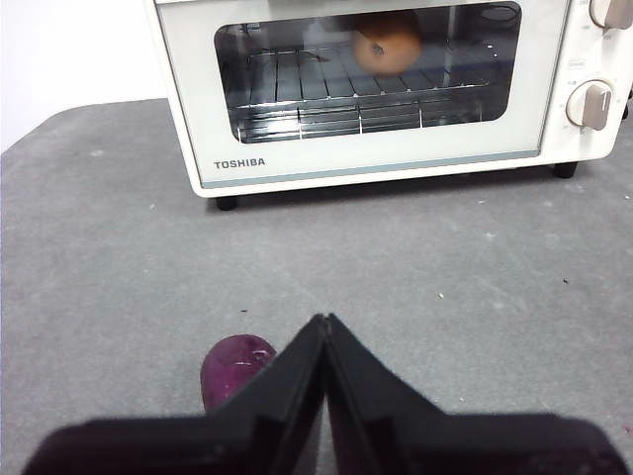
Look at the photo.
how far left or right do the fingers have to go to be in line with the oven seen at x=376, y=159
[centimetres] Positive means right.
+4.3
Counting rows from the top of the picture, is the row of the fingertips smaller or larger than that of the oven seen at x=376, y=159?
larger
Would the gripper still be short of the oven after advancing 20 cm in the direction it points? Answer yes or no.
yes
